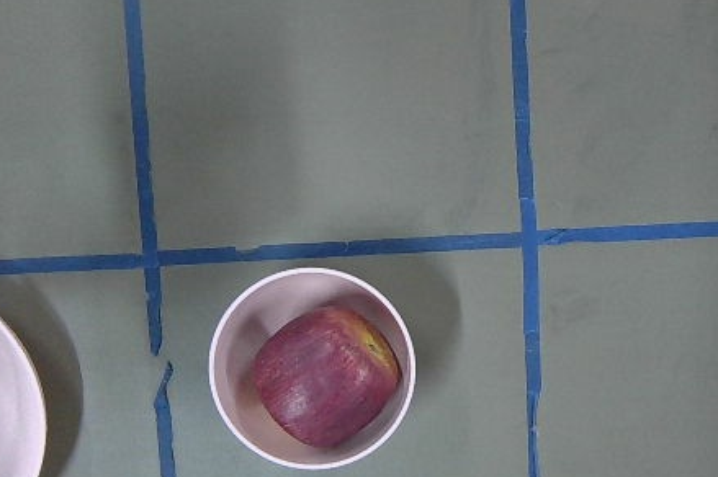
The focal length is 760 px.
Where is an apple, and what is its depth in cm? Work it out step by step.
Position in the image: (324, 376)
Opposite edges: (277, 423), (374, 326)
Apparent span = sqrt((374 - 277)**2 + (423 - 326)**2) = 137 px
Real span ~ 8.1 cm
Distance from the camera = focal length * real span / apparent span = 760 * 8.1 / 137 = 44.9 cm
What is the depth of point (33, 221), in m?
0.487
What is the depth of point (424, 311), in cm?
50.1
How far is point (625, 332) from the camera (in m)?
0.502
